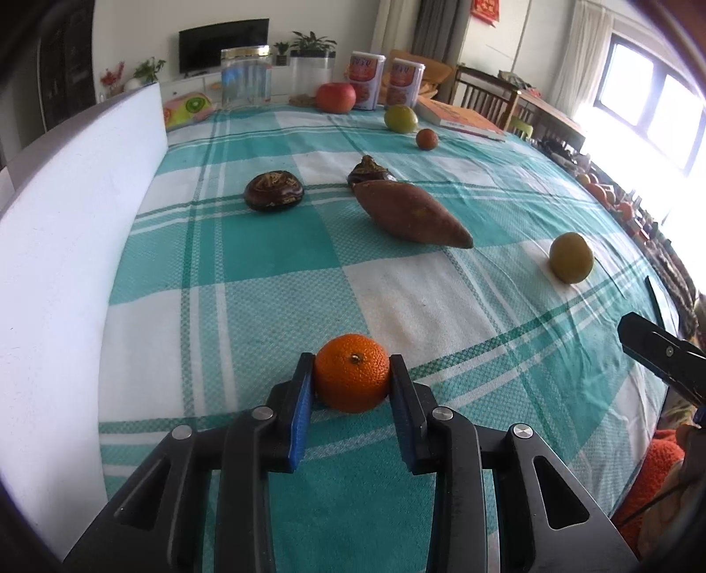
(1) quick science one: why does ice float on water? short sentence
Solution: Ice floats because it is less dense than liquid water.
(2) Tell me: the surface at (476,291) or the small red fruit at (426,139), which is nearer the camera?
Solution: The surface at (476,291)
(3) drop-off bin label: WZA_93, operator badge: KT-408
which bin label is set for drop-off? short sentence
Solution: The drop-off bin label is WZA_93.
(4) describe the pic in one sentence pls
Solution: A black two-jaw gripper holds a small orange citrus fruit over a table with a teal and white checked cloth, with other produce and containers further back.
(5) I want the one farther from the camera, the red apple at (336,97) or the small orange tangerine at (351,378).
Solution: The red apple
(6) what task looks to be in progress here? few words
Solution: Gripping a small orange fruit
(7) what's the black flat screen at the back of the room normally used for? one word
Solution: Watching
